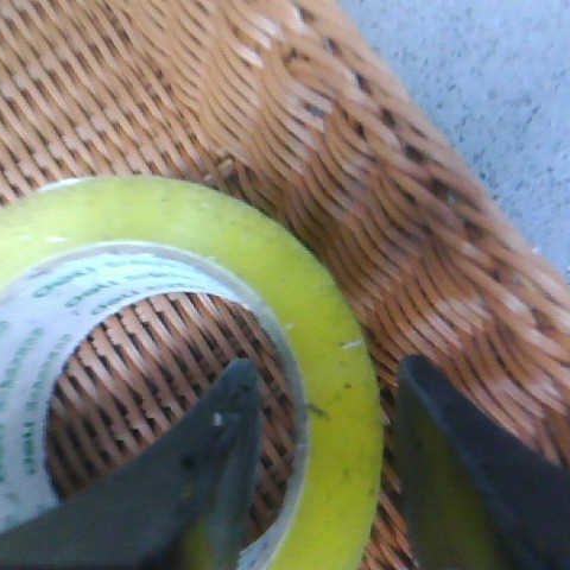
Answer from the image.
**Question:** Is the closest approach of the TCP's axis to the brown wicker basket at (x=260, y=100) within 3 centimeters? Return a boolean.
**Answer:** false

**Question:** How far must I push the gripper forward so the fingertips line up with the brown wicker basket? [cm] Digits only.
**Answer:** 6.8

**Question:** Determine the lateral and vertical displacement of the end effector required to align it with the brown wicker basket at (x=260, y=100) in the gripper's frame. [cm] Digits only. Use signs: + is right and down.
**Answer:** (-1.6, -5.7)

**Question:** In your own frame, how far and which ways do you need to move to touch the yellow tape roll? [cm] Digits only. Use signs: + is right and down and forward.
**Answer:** (-5.3, -2.9, +2.3)

